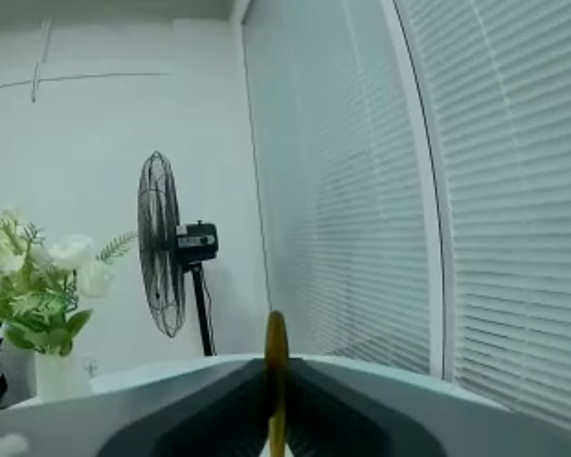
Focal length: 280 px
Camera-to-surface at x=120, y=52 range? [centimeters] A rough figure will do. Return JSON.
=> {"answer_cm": 151}
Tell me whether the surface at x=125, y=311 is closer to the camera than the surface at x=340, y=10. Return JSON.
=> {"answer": false}
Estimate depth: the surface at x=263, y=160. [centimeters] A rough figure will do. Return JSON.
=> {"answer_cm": 143}
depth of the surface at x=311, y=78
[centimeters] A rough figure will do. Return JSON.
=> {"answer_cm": 90}
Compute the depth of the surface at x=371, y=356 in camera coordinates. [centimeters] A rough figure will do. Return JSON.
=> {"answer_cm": 75}
